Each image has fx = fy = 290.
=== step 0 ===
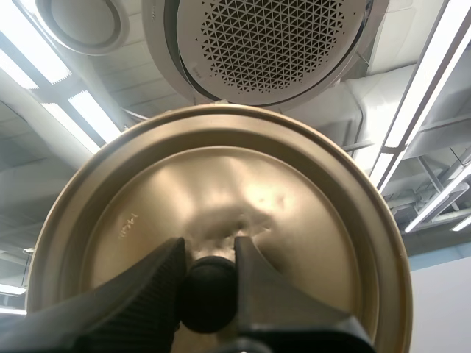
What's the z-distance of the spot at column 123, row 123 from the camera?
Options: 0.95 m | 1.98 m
1.98 m
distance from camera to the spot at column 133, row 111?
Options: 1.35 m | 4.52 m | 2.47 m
2.47 m
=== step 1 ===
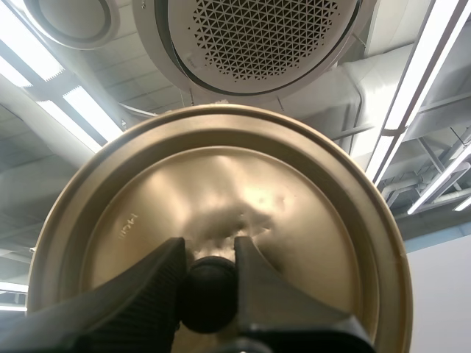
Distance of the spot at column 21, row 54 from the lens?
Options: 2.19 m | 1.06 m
1.06 m
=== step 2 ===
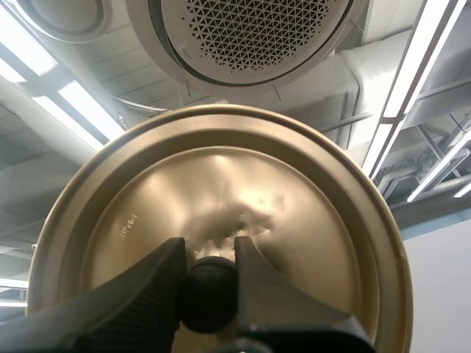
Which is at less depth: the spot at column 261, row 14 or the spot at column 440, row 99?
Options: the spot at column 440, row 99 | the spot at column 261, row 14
the spot at column 261, row 14
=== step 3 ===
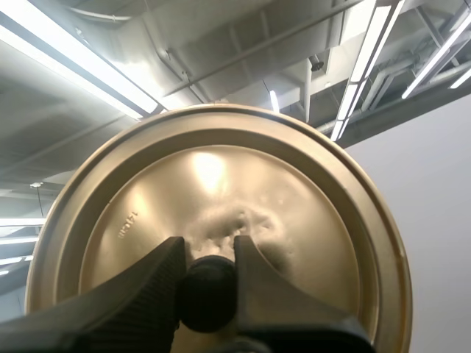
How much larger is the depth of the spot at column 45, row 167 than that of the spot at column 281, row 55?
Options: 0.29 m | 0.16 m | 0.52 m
0.52 m
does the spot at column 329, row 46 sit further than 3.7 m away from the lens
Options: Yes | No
No
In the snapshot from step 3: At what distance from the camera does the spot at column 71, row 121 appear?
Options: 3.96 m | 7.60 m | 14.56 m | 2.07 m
2.07 m
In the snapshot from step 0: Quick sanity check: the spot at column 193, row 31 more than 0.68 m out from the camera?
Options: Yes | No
Yes
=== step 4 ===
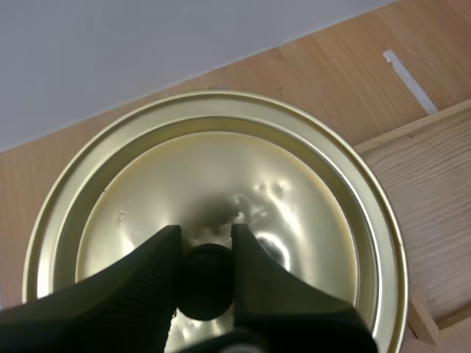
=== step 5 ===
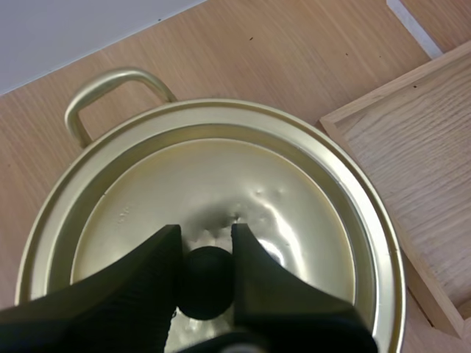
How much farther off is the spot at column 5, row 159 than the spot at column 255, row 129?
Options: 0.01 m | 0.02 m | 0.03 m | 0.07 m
0.07 m
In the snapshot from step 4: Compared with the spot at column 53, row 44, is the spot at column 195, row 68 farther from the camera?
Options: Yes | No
Yes
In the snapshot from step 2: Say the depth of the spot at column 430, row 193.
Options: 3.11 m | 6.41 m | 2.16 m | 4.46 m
4.46 m
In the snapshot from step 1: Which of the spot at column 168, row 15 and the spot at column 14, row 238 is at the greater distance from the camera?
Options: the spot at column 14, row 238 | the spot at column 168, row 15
the spot at column 14, row 238
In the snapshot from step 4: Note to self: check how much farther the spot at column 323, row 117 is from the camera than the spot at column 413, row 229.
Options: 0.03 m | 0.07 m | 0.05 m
0.05 m
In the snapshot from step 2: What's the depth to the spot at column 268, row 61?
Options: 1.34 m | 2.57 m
1.34 m
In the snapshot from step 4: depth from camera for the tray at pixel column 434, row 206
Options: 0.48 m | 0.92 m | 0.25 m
0.25 m
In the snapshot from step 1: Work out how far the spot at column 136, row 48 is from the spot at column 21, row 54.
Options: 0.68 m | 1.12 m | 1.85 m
1.12 m
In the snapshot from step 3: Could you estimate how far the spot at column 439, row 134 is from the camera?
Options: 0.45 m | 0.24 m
0.45 m
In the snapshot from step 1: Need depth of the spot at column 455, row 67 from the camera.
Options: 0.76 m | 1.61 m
1.61 m
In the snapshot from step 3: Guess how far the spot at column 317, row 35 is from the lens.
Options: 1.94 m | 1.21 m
1.94 m
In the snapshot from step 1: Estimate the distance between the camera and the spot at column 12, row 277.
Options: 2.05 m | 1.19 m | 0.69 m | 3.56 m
3.56 m
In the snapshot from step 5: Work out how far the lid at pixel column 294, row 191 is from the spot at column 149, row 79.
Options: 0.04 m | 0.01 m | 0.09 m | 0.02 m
0.09 m
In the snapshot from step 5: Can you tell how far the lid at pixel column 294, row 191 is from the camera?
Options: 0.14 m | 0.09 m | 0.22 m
0.14 m
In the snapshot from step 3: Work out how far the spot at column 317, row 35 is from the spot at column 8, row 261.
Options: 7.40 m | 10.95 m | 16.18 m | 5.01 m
5.01 m
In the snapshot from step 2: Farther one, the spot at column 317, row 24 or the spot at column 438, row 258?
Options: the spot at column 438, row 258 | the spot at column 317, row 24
the spot at column 317, row 24
